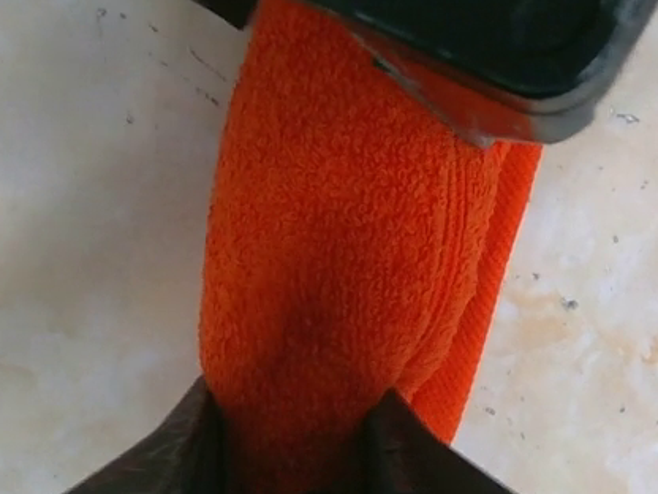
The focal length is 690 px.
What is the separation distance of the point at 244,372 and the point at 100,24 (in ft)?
0.26

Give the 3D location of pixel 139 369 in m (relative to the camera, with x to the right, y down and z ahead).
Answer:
(-0.042, 0.028, 0.151)

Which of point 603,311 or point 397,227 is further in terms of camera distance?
point 603,311

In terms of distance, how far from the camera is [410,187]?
112 mm

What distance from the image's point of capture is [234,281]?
0.382ft

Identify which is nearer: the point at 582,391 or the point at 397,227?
the point at 397,227

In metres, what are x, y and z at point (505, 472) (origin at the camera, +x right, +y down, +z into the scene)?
(0.051, 0.065, 0.193)

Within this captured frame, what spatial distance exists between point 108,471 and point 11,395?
6.4 centimetres

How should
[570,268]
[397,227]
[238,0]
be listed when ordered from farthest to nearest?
1. [570,268]
2. [238,0]
3. [397,227]

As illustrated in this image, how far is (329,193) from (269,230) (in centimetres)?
1.2

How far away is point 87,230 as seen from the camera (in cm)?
14.4

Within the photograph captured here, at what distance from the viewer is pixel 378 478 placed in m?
0.09

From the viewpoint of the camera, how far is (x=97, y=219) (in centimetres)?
14.5

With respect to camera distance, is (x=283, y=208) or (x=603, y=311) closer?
(x=283, y=208)

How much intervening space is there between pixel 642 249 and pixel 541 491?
3.03 inches

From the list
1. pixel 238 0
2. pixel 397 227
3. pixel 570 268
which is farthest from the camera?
pixel 570 268

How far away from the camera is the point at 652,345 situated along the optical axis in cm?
20.7

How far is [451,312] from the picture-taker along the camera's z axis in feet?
0.41

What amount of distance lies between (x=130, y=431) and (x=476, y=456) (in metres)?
0.10

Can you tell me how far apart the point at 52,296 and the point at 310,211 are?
6.6 centimetres

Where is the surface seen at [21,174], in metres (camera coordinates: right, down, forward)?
(-0.062, -0.014, 0.139)

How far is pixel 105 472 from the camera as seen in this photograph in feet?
0.29

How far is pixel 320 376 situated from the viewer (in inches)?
4.50
